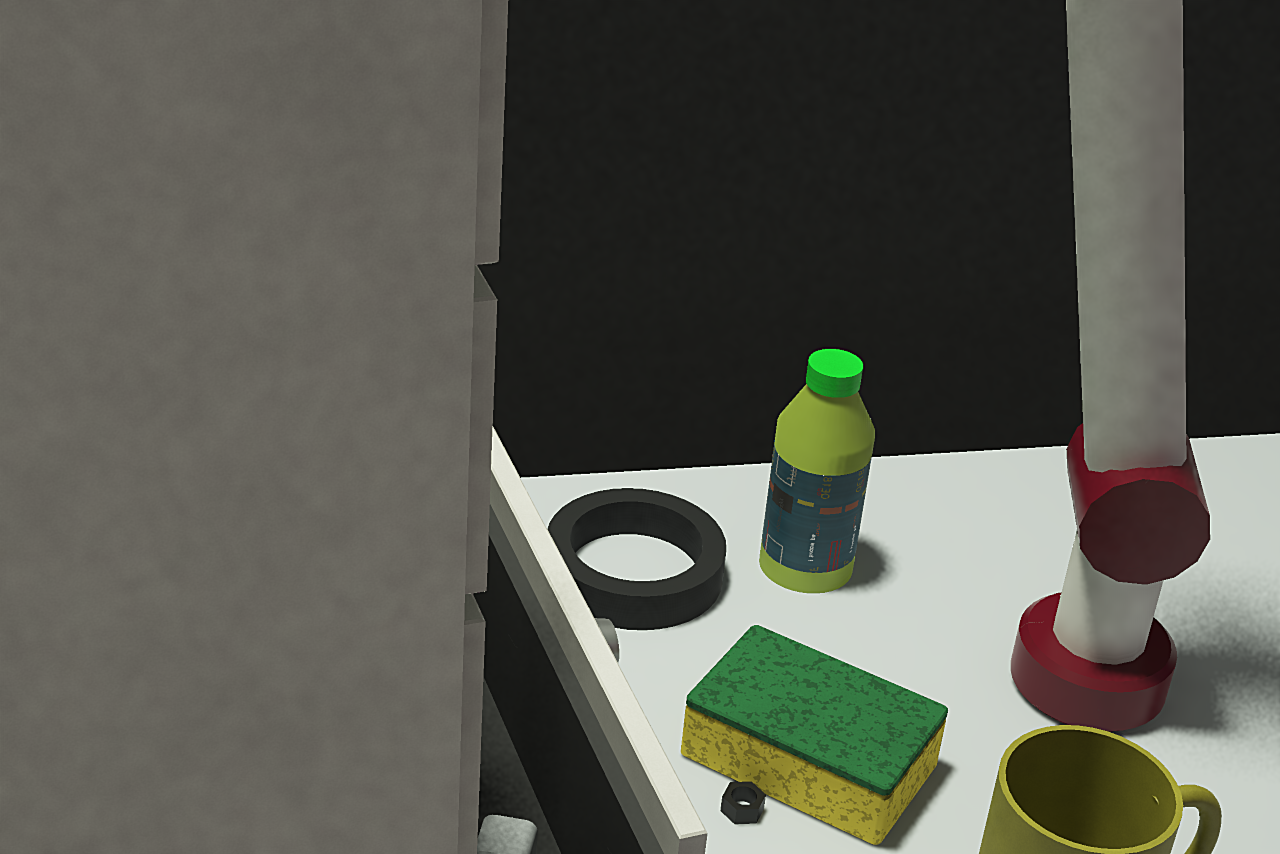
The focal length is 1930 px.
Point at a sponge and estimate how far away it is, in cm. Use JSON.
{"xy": [814, 732], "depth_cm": 95.3}
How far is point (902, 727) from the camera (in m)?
0.961
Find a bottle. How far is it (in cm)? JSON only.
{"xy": [818, 478], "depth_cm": 106.8}
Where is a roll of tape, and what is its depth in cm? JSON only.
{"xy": [653, 522], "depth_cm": 114.0}
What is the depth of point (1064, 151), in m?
1.345
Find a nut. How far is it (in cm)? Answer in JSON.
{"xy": [744, 795], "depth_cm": 96.3}
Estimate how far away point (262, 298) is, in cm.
55.7
